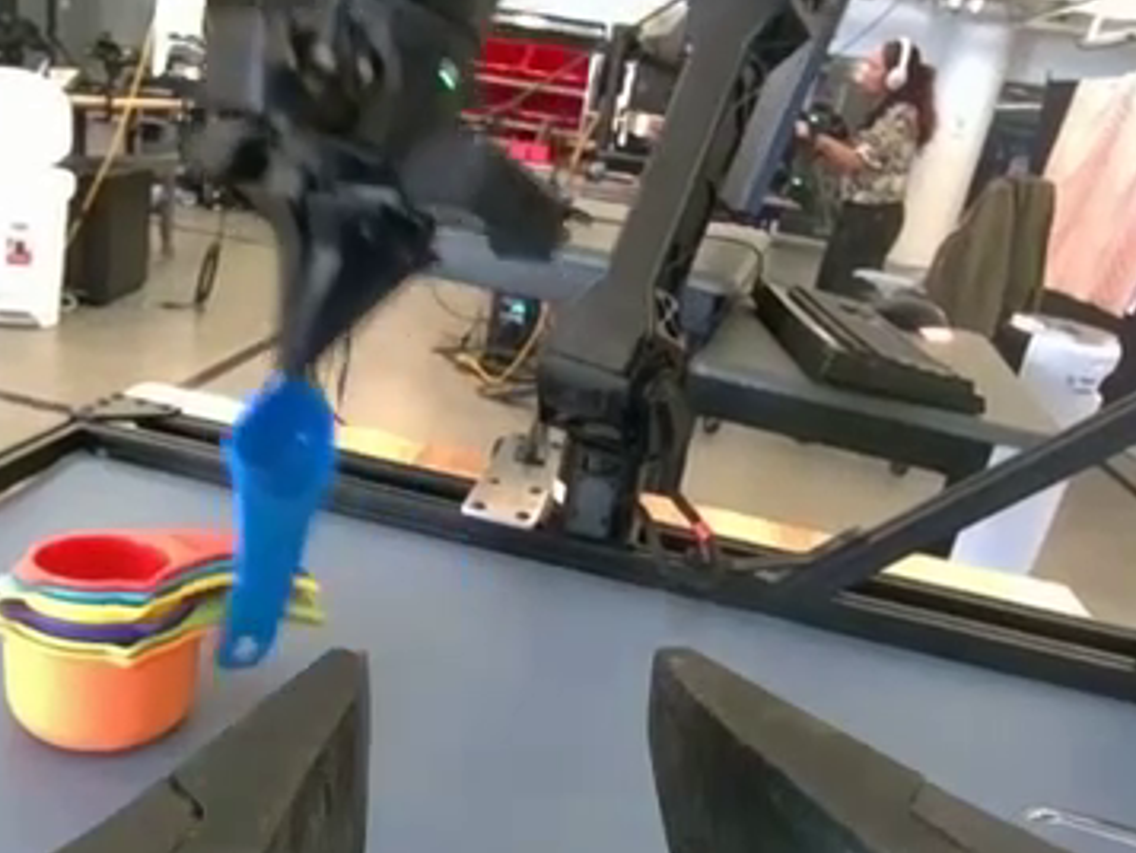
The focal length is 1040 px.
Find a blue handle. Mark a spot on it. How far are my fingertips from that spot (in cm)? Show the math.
Where the fingertips would meet: at (515, 694), depth ≈ 11.0 cm
Blue handle: at (278, 444), depth ≈ 43.1 cm
Ahead = object depth - fingertip depth = 43.1 - 11.0 = 32.1 cm
Right of the fingertips ≈ -6.9 cm
Down from the fingertips ≈ -4.8 cm
Total distance = √(ahead² + right² + down²) = √(32.1² + (-6.9)² + (-4.8)²) = 33.2 cm
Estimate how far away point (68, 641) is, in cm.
40.4
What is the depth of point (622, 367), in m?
0.603
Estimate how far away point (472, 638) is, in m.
0.570
